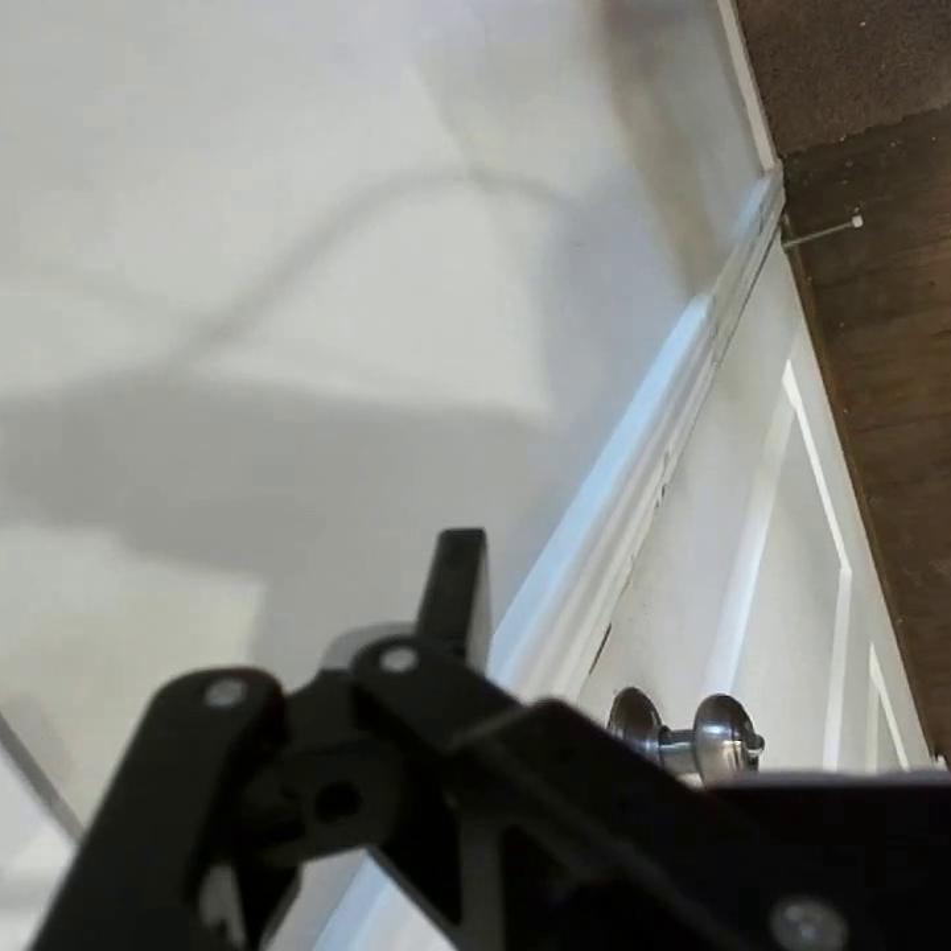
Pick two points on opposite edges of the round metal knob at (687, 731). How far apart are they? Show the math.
Actual size ~ 7.5 cm
Edges: (612, 710), (761, 752)
Apparent size = sqrt((761 - 612)**2 + (752 - 710)**2) = 155 px
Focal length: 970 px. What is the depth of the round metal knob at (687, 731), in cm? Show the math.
Depth = focal length * actual size / apparent size = 970 * 7.5 / 155 = 46.9 cm
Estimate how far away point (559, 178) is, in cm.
55.5
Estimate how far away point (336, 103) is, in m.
0.358
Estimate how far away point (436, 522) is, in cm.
36.0
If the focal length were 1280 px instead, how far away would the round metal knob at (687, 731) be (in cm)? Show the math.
Depth = focal length * actual size / apparent size = 1280 * 7.5 / 155 = 61.9 cm
